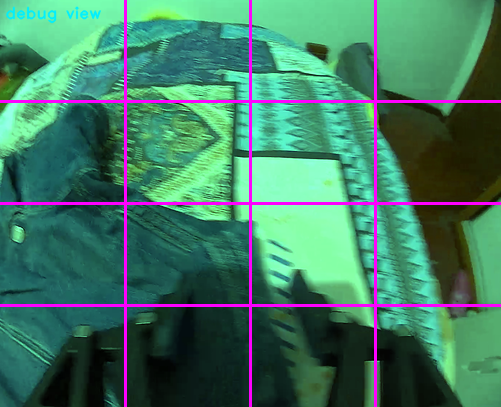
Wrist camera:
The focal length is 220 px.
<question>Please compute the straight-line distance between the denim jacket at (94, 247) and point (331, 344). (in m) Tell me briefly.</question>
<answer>They're about 0.138 meters apart.</answer>
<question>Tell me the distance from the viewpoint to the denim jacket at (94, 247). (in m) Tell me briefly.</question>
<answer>It's roughly 0.112 meters from the lens.</answer>
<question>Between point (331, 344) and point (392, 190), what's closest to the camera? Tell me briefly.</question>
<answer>Point (331, 344) is in front.</answer>
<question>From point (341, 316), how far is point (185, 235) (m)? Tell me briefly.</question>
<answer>Straight line: 0.092 meters.</answer>
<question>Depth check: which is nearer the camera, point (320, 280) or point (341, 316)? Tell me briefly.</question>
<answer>That's point (341, 316).</answer>
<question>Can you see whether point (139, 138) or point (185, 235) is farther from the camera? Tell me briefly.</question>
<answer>Point (139, 138) lies farther out.</answer>
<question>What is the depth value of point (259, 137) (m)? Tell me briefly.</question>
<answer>Roughly 0.192 meters from the viewpoint.</answer>
